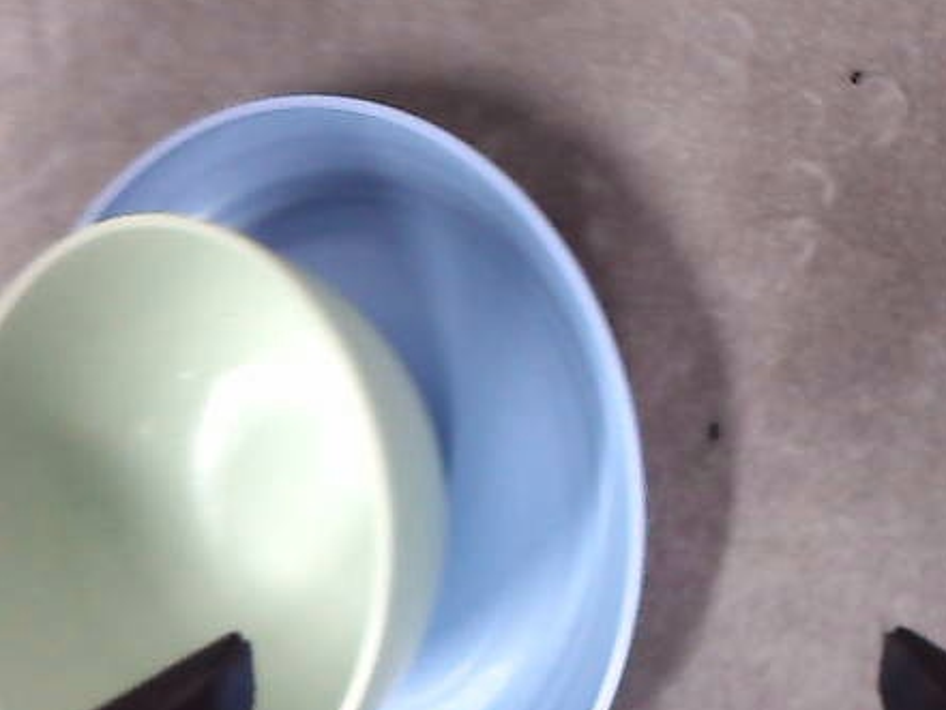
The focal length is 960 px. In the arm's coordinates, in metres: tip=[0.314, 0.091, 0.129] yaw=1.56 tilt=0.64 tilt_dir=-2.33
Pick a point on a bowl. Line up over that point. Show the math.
Bowl: pixel (161, 500)
Where the gripper would land: (786, 589)
Error right in the image ≈ -0.174 m
Error up in the image ≈ 0.016 m
Image right, in the arm's axes = (cos(yaw), sin(yaw)) = (cos(1.56), sin(1.56)) = (0.011, 1.000)
Image up, in the arm's axes = (-sin(yaw), cos(yaw)) = (-1.000, 0.011)
Move = error right · image right + error up · image up = -0.174 · (0.011, 1.000) + 0.016 · (-1.000, 0.011) = (-0.018, -0.174) m
Goal = tip + move = (0.314, 0.091) + (-0.018, -0.174) = (0.296, -0.083) m
Distance to move = √((-0.018)² + (-0.174)²) = 0.175 m
Lined up before moving (within 0.02 m)? 0.175 ≥ 0.02, so no
